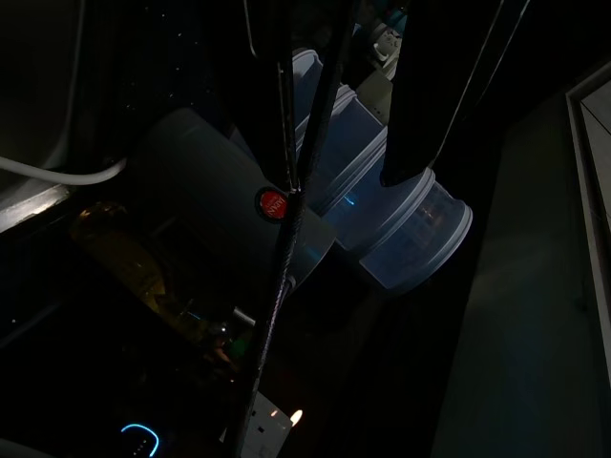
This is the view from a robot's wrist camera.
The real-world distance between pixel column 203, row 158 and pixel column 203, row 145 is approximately 1.7 cm.
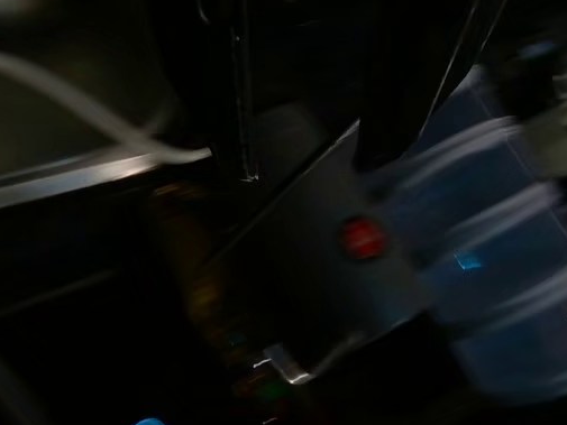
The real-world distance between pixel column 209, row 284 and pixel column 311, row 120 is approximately 21.0 cm.
